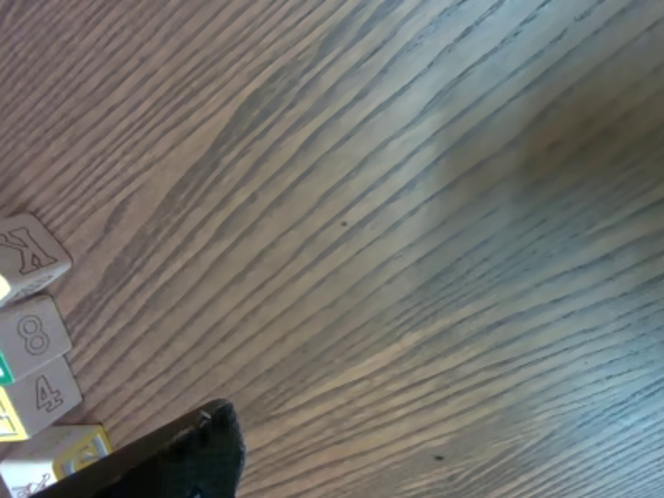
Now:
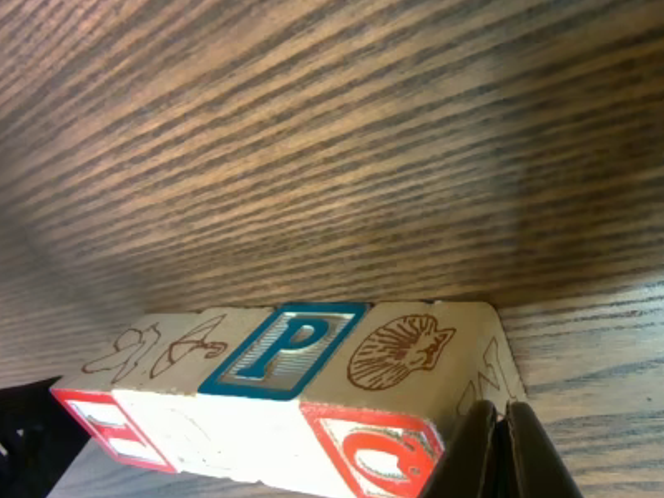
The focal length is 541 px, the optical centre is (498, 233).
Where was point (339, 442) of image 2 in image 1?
out of view
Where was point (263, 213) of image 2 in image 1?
out of view
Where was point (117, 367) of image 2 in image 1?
out of view
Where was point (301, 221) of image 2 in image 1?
out of view
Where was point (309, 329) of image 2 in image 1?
out of view
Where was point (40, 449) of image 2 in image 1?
out of view
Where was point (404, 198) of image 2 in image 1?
out of view
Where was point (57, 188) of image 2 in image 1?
out of view
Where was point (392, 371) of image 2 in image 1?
out of view
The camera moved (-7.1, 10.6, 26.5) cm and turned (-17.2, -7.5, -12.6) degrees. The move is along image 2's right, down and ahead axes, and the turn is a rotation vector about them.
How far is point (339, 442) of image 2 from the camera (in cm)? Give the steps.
Same point in image 1: out of view, so can't triangulate
Depth by eye ≈ 9.9 cm
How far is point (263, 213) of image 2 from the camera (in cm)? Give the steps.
Same point in image 1: out of view, so can't triangulate
Depth by eye ≈ 12.0 cm
